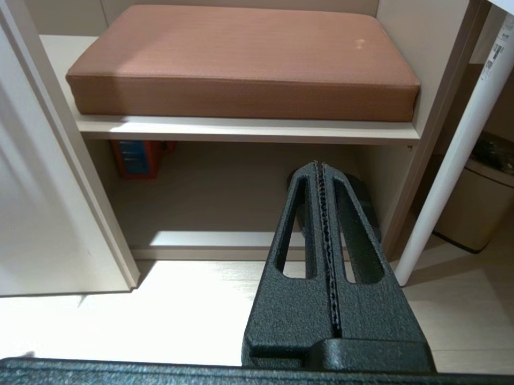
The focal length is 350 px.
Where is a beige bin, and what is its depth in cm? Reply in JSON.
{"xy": [500, 166], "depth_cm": 83.5}
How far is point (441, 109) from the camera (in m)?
0.640
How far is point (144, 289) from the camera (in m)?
0.880
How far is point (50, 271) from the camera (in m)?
0.790
